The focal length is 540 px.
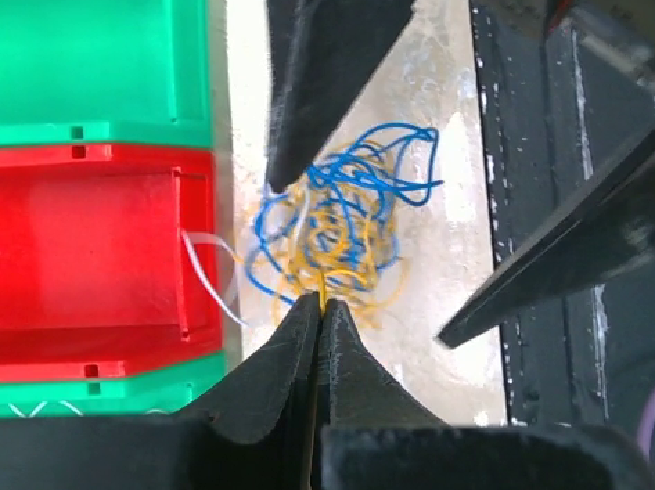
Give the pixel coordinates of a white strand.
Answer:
(197, 267)

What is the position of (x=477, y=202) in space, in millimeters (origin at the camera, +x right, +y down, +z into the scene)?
(97, -27, 345)

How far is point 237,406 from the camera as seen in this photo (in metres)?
0.079

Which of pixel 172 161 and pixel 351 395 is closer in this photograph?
pixel 351 395

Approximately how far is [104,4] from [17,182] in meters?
0.128

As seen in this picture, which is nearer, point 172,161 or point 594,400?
point 172,161

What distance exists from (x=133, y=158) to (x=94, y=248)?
99 mm

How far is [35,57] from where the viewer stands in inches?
13.72

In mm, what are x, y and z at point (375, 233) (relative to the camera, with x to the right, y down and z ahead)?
(32, -8, 349)

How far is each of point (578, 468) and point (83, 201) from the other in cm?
36.8

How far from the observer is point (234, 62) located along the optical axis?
346mm

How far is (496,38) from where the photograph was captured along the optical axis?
33.4 centimetres

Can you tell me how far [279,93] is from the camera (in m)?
0.137

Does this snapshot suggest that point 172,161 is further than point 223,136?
No

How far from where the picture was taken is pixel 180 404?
1.054 ft

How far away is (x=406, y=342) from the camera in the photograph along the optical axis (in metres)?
0.354

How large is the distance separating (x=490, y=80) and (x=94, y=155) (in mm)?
238

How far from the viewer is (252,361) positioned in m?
0.099

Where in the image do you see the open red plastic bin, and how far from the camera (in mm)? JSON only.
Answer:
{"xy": [67, 231], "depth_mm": 356}
